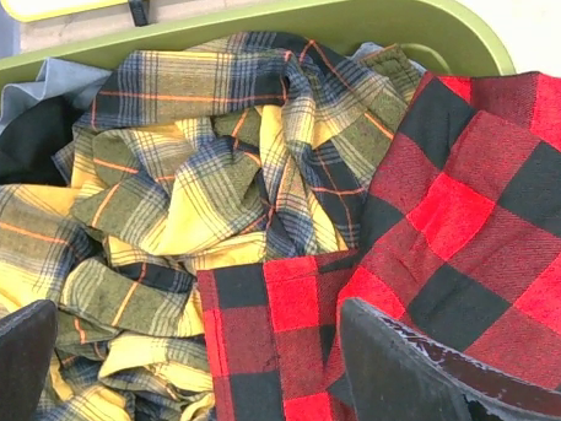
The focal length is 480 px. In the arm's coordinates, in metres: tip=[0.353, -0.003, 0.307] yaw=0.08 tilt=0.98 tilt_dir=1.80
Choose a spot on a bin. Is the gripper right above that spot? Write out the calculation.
Bin: at (440, 33)
Going straight down, the gripper lands at: (257, 300)
Error right in the image ~ 0.110 m
Error up in the image ~ 0.156 m
Image right, in the arm's axes = (cos(yaw), sin(yaw)) = (cos(0.08), sin(0.08)) = (0.997, 0.080)
Image up, in the arm's axes = (-sin(yaw), cos(yaw)) = (-0.080, 0.997)
Move = error right * image right + error up * image up = 0.110 * (0.997, 0.080) + 0.156 * (-0.080, 0.997) = (0.097, 0.164) m
New position = tip + move = (0.353, -0.003) + (0.097, 0.164) = (0.450, 0.161) m
Distance to move = sqrt(0.097**2 + 0.164**2) = 0.191 m
Lined up (within 0.02 m)? 0.191 >= 0.02, so no
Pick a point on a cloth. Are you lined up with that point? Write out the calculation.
Cloth: at (30, 140)
Going straight down, the gripper lands at: (257, 300)
Error right in the image ~ -0.156 m
Error up in the image ~ 0.108 m
Image right, in the arm's axes = (cos(yaw), sin(yaw)) = (cos(0.08), sin(0.08)) = (0.997, 0.080)
Image up, in the arm's axes = (-sin(yaw), cos(yaw)) = (-0.080, 0.997)
Move = error right * image right + error up * image up = -0.156 * (0.997, 0.080) + 0.108 * (-0.080, 0.997) = (-0.164, 0.095) m
New position = tip + move = (0.353, -0.003) + (-0.164, 0.095) = (0.189, 0.092) m
Distance to move = sqrt((-0.164)**2 + 0.095**2) = 0.190 m
Lined up (within 0.02 m)? 0.190 >= 0.02, so no
